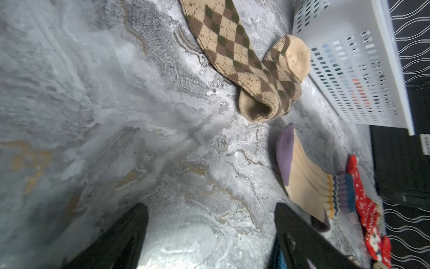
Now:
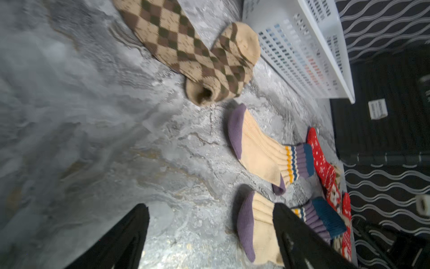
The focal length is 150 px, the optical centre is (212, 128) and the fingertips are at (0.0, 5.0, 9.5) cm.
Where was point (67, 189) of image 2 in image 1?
[120, 200]
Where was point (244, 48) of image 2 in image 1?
[292, 63]
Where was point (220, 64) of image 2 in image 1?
[273, 78]
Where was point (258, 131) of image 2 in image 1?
[303, 155]
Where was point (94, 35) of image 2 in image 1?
[160, 39]
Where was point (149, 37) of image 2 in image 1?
[209, 45]
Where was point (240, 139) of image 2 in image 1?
[290, 163]
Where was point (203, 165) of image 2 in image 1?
[247, 188]
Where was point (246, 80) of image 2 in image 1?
[295, 97]
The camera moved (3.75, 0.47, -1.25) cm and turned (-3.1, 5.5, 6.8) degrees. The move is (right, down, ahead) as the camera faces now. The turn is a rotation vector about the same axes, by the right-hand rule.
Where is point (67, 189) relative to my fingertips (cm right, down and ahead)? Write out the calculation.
In image 1: (120, 200)
Lens distortion: small
Corrected for the turn = (120, 200) rotated by (3.1, -5.5, -6.8) degrees = (111, 206)
Shift in x = 111 - 67 = 44 px
Pixels from centre = 111 - 212 = -101 px
Depth = (focal length * move right - pixels from centre * move ahead) / shift = (150 * 3.75 - (-101) * (-1.25)) / 44 = (562.5 - 126.25) / 44 = 436.25 / 44 = 9.9 cm
Right of the camera ~ -9.6 cm
Down from the camera ~ 3.8 cm
From the fingertips = (right, down, depth) - fingertips = (-9.6, 3.8, 9.9) - (0.0, 5.0, 9.5) = (-9.6, -1.2, 0.4) cm
Would the fingertips close on that exact spot? no
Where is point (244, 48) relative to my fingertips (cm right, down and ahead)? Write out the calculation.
In image 1: (292, 63)
Lens distortion: small
Corrected for the turn = (292, 63) rotated by (3.1, -5.5, -6.8) degrees = (268, 48)
Shift in x = 268 - 244 = 24 px
Pixels from centre = 268 - 212 = 56 px
Depth = (focal length * move right - pixels from centre * move ahead) / shift = (150 * 3.75 - 56 * (-1.25)) / 24 = (562.5 - (-70)) / 24 = 632.5 / 24 = 26.4 cm
Right of the camera ~ 5.6 cm
Down from the camera ~ -13.1 cm
From the fingertips = (right, down, depth) - fingertips = (5.6, -13.1, 26.4) - (0.0, 5.0, 9.5) = (5.6, -18.1, 16.9) cm
Would the fingertips close on that exact spot? no
